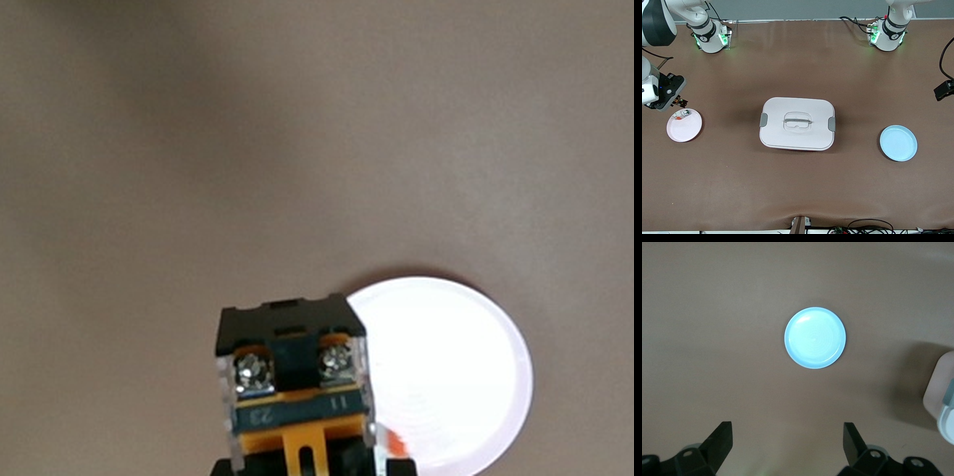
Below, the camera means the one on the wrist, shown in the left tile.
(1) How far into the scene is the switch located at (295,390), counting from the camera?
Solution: Around 12.1 cm.
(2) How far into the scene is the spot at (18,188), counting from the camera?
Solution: Around 49.1 cm.
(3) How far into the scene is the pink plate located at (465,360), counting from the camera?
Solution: Around 49.6 cm.
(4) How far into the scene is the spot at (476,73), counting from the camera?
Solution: Around 45.3 cm.
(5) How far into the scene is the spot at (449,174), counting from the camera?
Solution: Around 46.9 cm.
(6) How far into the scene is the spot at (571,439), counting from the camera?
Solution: Around 50.8 cm.
